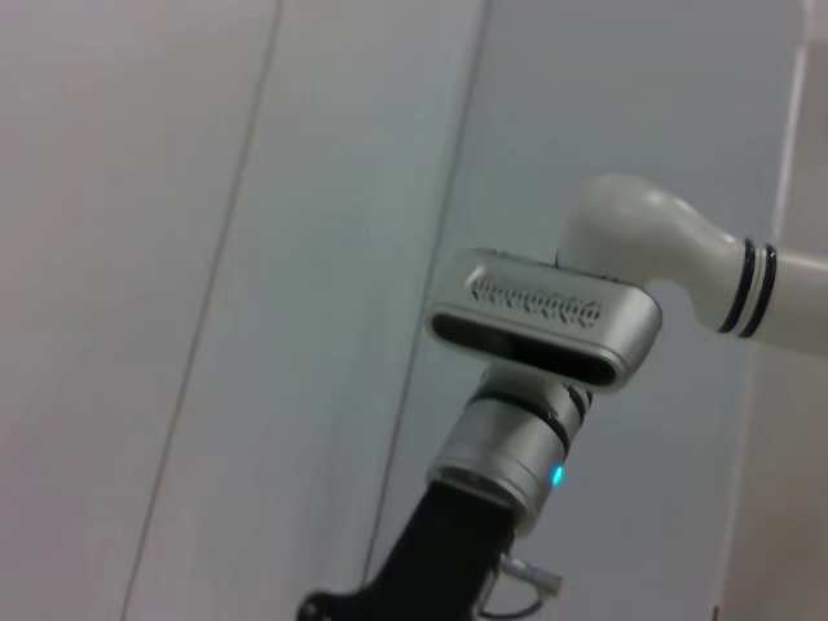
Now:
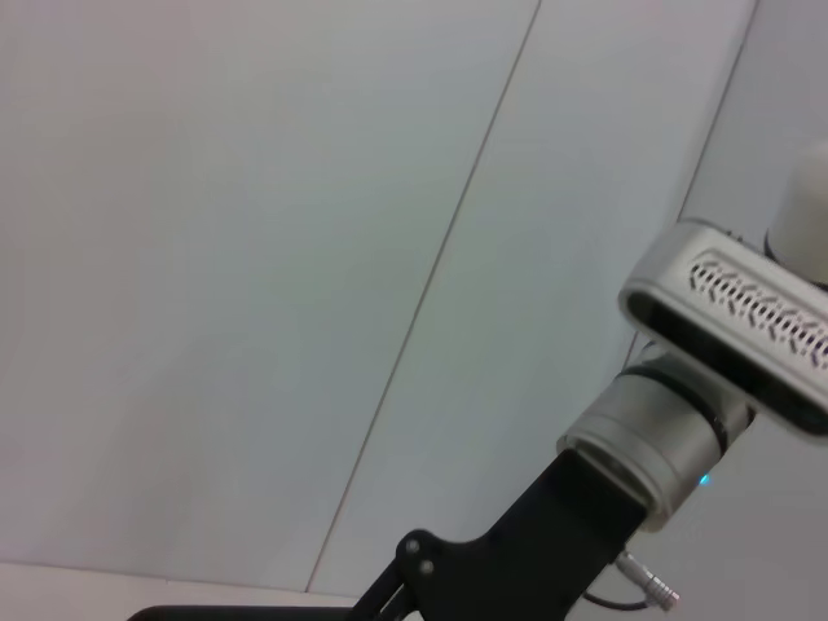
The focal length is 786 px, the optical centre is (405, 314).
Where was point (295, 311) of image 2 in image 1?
[45, 407]
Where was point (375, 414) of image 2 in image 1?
[158, 491]
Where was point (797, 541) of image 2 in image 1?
[581, 522]
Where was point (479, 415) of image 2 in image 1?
[273, 460]
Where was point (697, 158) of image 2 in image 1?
[455, 165]
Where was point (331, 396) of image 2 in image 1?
[103, 487]
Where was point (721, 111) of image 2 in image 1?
[472, 116]
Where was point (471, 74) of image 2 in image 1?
[218, 115]
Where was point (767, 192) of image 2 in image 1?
[521, 194]
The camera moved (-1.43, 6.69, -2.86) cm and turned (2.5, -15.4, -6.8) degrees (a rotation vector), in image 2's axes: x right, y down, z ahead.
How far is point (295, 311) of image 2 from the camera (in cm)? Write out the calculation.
Same point in image 1: (45, 407)
Lens distortion: small
Without the rotation = (45, 407) rotated by (-2.5, 15.4, 6.8) degrees = (267, 405)
Disparity in y = 405 - 311 = 94 px
Pixels from centre = 405 - 314 = 91 px
Depth = (focal length * move down - pixels from centre * move ahead) / disparity = (786 * 6.69 - 91 * (-2.86)) / 94 = (5258.34 - (-260.26)) / 94 = 5518.6 / 94 = 58.7 cm
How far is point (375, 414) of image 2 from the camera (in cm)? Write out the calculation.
Same point in image 1: (158, 491)
Lens distortion: small
Without the rotation = (158, 491) rotated by (-2.5, 15.4, 6.8) degrees = (355, 501)
Disparity in y = 501 - 414 = 87 px
Pixels from centre = 501 - 314 = 187 px
Depth = (focal length * move down - pixels from centre * move ahead) / disparity = (786 * 6.69 - 187 * (-2.86)) / 87 = (5258.34 - (-534.82)) / 87 = 5793.16 / 87 = 66.6 cm
